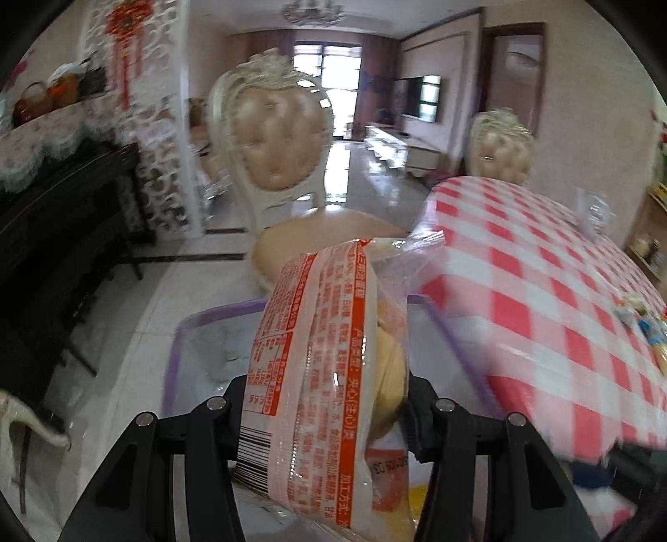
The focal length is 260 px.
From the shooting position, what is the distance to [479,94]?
5.494ft

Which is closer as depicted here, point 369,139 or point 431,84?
point 431,84

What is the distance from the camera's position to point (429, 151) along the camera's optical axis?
2548mm

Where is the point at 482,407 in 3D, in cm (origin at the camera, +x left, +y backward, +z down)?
(-12.4, -16.5, 9.7)

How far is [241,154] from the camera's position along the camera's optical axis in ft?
2.102

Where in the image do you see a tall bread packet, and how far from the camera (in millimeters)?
[329, 375], 63 millimeters

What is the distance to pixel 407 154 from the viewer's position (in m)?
2.592

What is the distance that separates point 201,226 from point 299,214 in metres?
1.026

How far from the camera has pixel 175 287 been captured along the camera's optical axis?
4.031 ft

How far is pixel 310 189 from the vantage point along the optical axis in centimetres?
93.5

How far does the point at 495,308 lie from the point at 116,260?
1.979 metres

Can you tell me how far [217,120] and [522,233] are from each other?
0.757m

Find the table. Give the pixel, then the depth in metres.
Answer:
(542,300), 0.234 metres

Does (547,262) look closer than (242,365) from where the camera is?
No

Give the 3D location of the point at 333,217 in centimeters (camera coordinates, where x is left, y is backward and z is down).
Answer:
(-1.5, -89.9, -25.5)

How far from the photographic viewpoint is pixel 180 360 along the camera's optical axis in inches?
7.06

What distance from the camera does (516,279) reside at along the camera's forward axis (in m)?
0.259

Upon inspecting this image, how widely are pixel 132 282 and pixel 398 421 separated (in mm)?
1670

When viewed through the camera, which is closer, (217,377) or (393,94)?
(217,377)
